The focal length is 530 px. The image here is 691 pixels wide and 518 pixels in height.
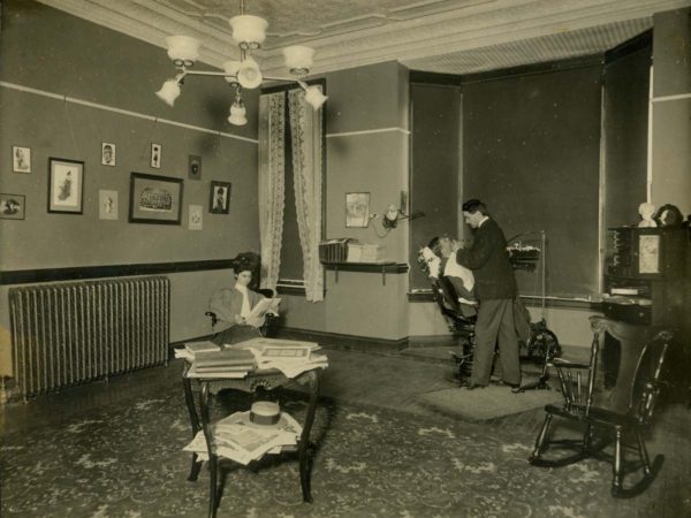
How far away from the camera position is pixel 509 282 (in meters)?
5.25

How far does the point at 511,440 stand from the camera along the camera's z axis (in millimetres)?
3916

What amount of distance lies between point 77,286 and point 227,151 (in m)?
2.86

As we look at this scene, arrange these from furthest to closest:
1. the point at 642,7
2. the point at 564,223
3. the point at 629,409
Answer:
the point at 564,223, the point at 642,7, the point at 629,409

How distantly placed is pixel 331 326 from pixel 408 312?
3.54ft

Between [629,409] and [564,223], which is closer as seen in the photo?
[629,409]

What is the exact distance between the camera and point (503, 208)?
23.5ft

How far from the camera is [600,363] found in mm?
5945

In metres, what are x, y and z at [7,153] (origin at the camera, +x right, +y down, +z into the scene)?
(-3.04, -0.95, 4.73)

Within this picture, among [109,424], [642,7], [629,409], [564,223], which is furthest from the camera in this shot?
[564,223]

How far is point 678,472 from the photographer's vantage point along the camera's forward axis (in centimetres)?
340

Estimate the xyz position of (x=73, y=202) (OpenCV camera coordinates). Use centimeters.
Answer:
(-273, -57, 527)

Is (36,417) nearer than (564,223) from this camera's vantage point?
Yes

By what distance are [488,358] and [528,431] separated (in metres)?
1.17

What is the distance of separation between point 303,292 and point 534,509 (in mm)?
4942

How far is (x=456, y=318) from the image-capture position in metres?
5.62

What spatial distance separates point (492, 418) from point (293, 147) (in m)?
4.57

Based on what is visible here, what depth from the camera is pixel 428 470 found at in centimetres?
341

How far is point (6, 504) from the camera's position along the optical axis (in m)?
2.93

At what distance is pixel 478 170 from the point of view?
7.29m

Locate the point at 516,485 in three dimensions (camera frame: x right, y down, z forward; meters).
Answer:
(1.05, 1.38, 3.21)

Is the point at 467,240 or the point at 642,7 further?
the point at 467,240

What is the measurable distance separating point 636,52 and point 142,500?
6465 millimetres
